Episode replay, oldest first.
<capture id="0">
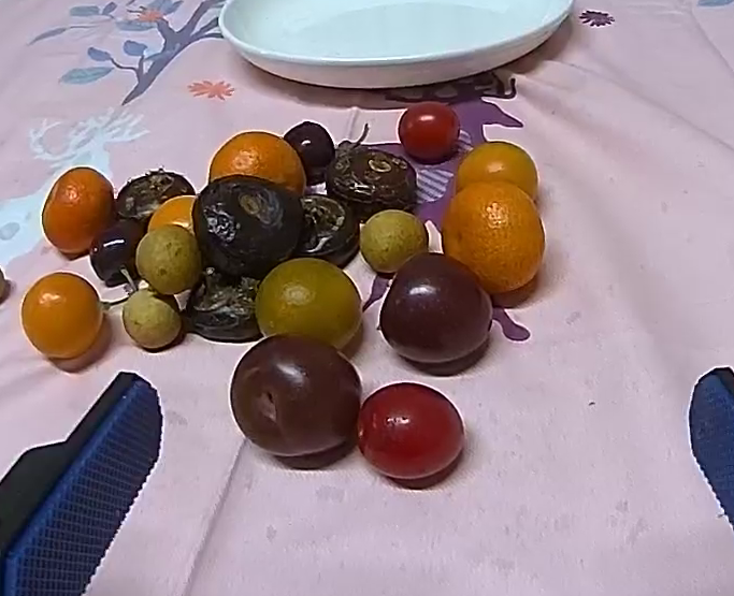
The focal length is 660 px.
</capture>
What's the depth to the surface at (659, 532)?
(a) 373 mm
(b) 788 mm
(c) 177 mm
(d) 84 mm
(c)
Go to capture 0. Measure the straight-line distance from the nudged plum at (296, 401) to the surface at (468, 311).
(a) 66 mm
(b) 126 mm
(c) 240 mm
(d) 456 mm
(a)
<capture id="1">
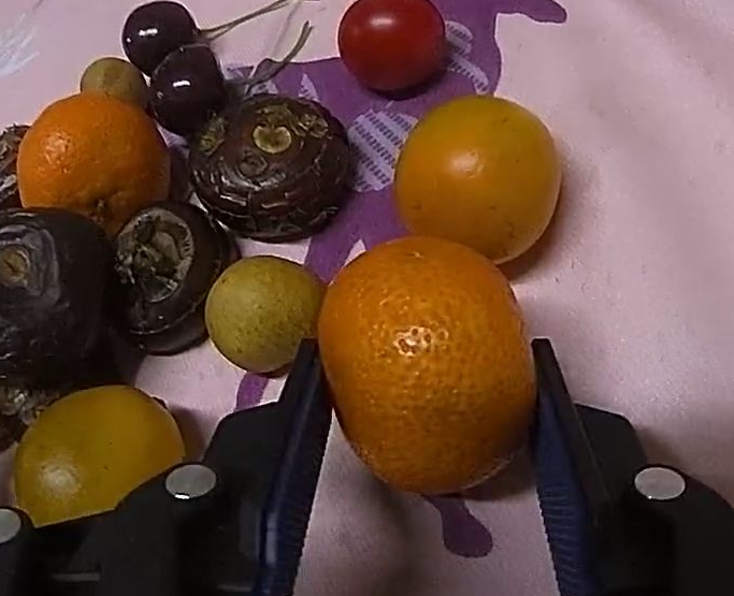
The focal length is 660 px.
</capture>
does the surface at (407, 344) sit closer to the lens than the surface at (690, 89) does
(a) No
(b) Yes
(b)
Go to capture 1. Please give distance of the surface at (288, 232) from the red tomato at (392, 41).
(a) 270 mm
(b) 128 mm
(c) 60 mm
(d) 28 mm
(c)
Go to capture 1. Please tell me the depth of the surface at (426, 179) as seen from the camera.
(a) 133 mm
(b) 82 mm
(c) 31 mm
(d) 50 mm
(a)
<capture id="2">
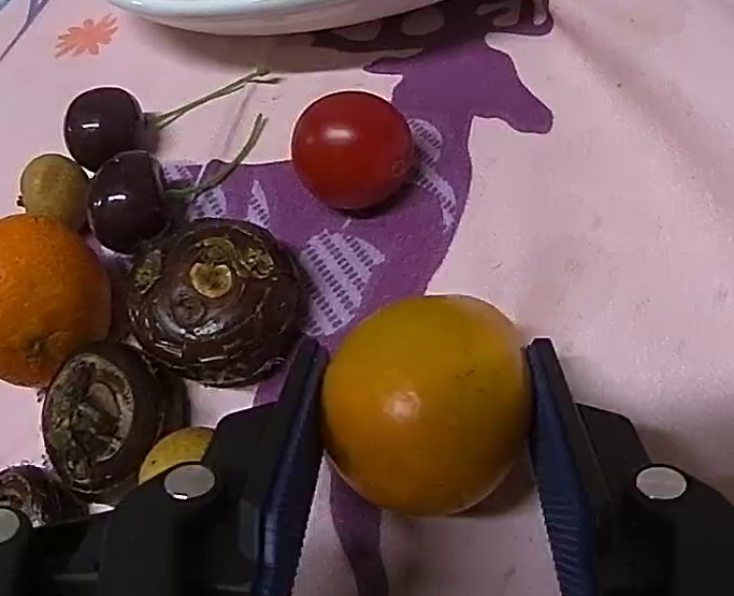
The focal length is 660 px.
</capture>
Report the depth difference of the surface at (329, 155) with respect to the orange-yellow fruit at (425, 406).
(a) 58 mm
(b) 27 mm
(a)
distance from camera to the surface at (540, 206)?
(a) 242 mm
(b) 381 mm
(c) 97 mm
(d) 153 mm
(d)
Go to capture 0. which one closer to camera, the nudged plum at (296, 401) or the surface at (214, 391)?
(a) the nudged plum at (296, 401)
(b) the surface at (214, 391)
(a)
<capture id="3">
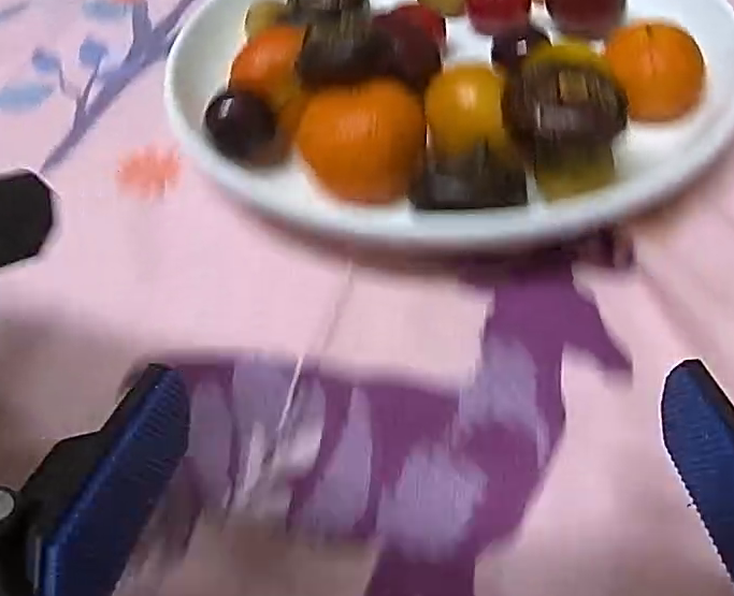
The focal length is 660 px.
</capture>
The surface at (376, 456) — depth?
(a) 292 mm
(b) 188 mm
(b)
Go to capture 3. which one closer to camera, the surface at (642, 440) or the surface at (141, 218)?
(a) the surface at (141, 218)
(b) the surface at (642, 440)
(b)
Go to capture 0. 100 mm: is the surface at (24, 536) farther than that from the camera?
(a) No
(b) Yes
(a)
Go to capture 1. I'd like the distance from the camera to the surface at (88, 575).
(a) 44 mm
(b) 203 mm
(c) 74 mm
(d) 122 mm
(c)
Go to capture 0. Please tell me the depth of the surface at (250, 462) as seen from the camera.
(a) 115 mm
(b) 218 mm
(b)
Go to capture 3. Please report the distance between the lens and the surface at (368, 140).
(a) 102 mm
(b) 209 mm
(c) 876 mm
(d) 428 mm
(b)
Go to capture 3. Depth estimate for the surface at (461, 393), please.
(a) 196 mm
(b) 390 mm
(a)
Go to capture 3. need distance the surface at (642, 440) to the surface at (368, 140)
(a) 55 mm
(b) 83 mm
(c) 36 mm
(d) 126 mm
(d)
